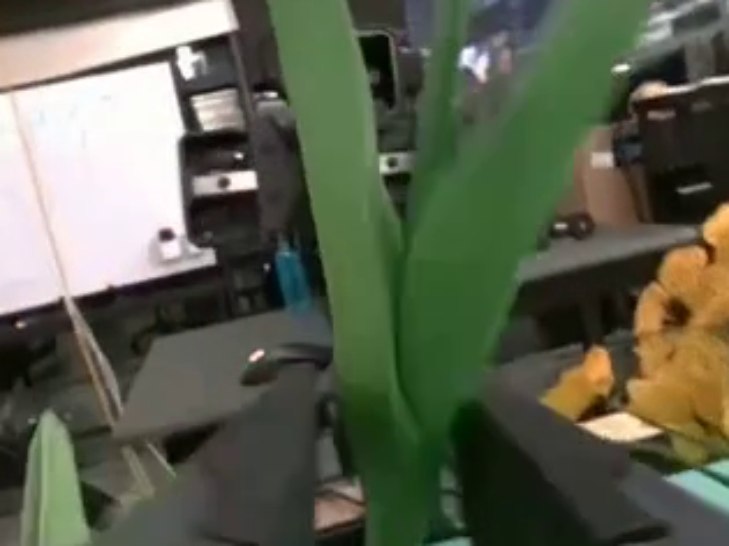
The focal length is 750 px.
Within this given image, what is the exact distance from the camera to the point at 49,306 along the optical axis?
310.9 centimetres

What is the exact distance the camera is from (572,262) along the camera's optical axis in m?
0.99

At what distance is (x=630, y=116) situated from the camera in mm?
2279

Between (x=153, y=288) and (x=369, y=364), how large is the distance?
10.574 ft

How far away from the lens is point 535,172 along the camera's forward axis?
9.2 cm

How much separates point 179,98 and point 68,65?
0.55 metres

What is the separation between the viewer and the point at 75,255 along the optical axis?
3098 mm

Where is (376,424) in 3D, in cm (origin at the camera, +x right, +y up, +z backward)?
(0.1, -2.0, -9.8)

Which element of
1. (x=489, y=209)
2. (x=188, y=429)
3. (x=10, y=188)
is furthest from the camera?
(x=10, y=188)

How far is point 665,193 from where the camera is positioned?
87.95 inches

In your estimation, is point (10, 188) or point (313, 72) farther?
point (10, 188)

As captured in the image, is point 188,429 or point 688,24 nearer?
point 188,429

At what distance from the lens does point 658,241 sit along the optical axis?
1016 millimetres

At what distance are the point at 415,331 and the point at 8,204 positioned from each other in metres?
3.28

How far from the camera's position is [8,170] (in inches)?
118.48

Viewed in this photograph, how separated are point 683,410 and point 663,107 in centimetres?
218.6

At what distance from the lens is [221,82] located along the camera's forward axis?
3427mm

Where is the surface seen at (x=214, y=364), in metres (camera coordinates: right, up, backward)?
(-0.237, -0.144, -1.174)

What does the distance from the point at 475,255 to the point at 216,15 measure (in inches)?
141.13

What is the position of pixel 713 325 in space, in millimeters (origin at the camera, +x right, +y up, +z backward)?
(99, -15, -219)

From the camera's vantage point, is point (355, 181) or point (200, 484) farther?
point (355, 181)

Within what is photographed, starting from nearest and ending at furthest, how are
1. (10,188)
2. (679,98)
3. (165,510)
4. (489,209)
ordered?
(165,510), (489,209), (679,98), (10,188)

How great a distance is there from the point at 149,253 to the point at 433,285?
321.5 cm
